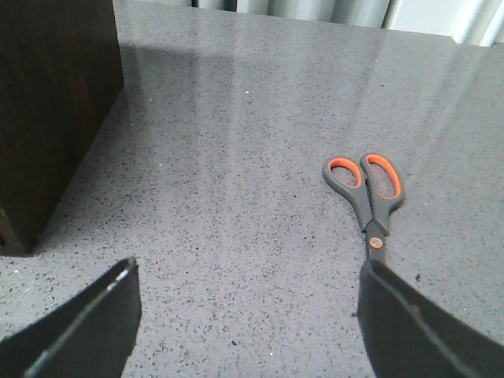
Prompt: How much more must the gripper move forward for its fingers to be level with the handle near (356, 193)?
Response: roughly 23.9 cm

Prompt: teleop check: sideways distance from claw to the handle near (356, 193)?
Response: right by 9.9 cm

Prompt: Please estimate the fingertips' distance from the scissors near (373, 206).
Response: roughly 26.5 cm

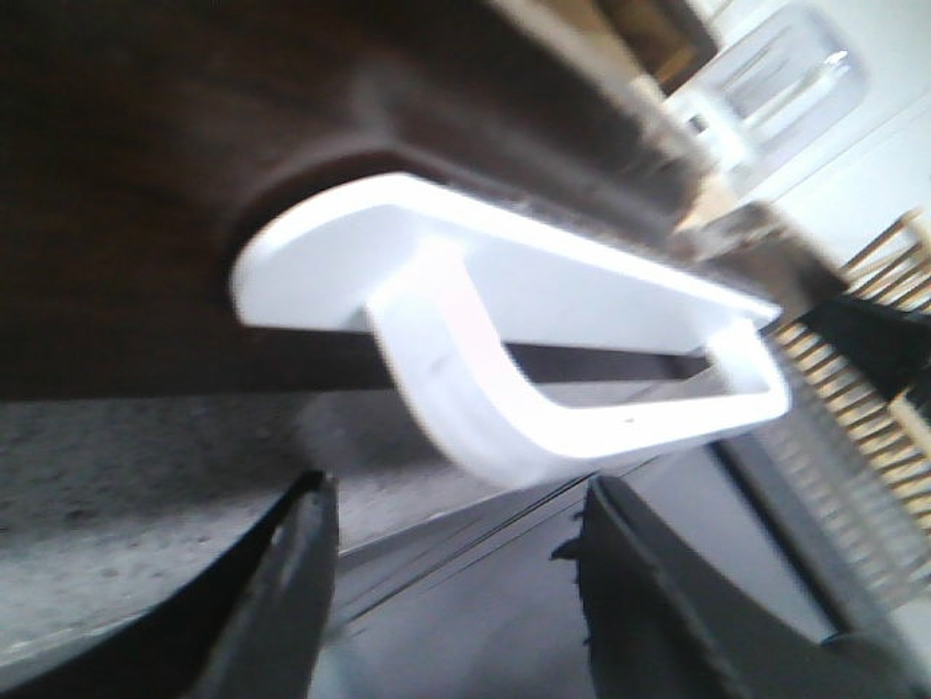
Prompt: Please estimate the fingertips' distance from the white curved handle near (467, 393).
Response: roughly 3.3 cm

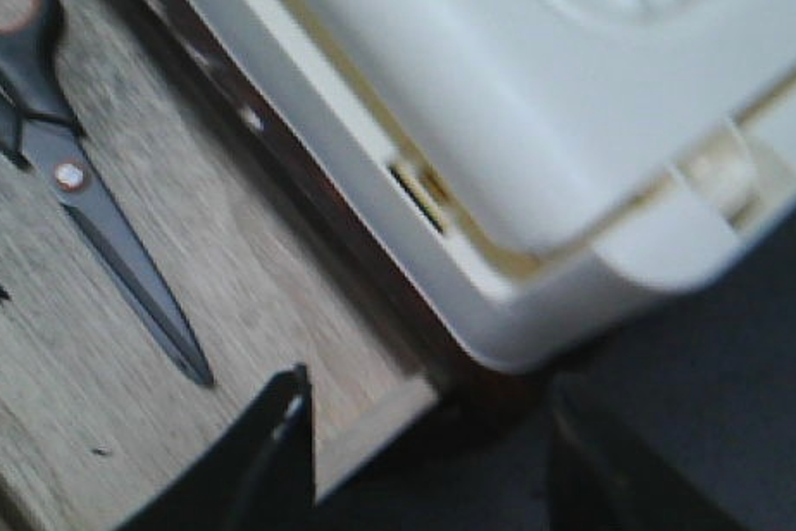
Prompt: Please estimate the fingertips' distance from the scissors.
Response: roughly 19.3 cm

